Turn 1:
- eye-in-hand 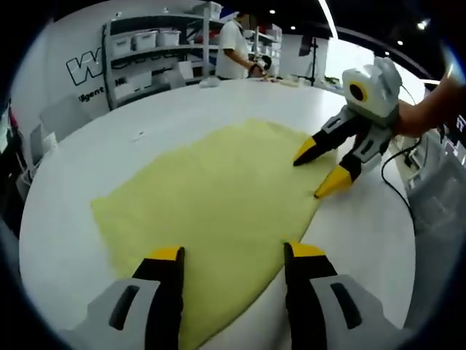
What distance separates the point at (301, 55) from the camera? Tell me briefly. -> 156.0 cm or so.
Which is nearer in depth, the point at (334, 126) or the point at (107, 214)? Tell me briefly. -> The point at (107, 214), by the look of it.
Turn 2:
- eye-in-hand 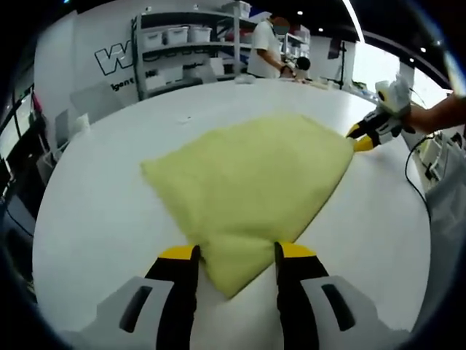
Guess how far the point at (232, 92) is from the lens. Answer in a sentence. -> The point at (232, 92) sits about 60.7 cm away.
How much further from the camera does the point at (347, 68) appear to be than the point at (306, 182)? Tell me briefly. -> Around 286.8 cm, I think.
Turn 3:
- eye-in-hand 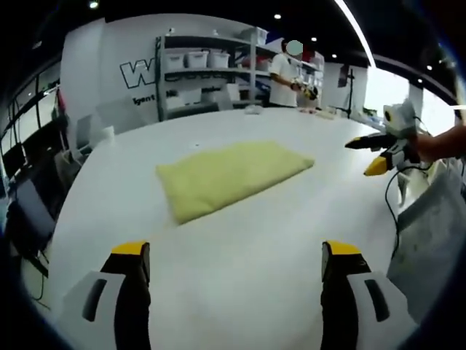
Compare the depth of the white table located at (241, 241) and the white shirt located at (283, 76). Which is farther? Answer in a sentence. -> The farther one is the white shirt.
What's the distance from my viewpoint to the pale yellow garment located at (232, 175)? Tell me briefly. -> About 33.3 cm from the camera.
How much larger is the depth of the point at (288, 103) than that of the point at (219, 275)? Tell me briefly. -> By about 142.0 cm.
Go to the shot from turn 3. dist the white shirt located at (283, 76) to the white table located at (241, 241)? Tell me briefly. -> Best guess: 181.1 cm.
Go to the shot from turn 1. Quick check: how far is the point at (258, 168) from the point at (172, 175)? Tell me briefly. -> Best guess: 11.8 cm.
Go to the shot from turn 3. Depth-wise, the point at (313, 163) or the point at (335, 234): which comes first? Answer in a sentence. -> The closer one is the point at (335, 234).
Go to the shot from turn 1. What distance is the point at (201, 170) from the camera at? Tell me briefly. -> Estimated at 20.4 cm.
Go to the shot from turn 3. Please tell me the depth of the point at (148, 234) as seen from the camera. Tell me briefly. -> Roughly 20.0 cm.
